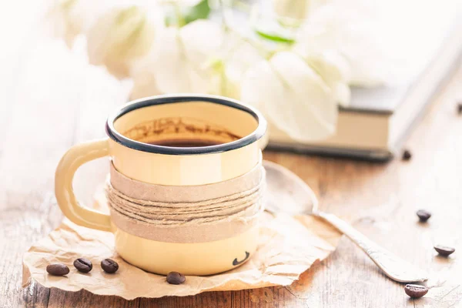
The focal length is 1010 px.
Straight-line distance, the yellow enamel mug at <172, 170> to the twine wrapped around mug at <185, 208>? 21 mm.
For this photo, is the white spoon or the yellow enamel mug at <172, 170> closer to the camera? The yellow enamel mug.
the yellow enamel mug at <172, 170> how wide 101 mm.
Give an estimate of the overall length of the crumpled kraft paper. 166 mm.
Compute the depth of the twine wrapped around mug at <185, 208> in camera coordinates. 499 mm.
